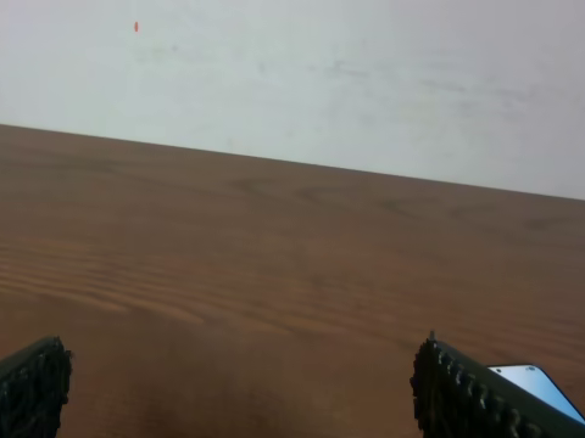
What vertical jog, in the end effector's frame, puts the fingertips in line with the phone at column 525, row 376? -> down: 6.5 inches
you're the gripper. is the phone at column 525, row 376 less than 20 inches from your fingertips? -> yes
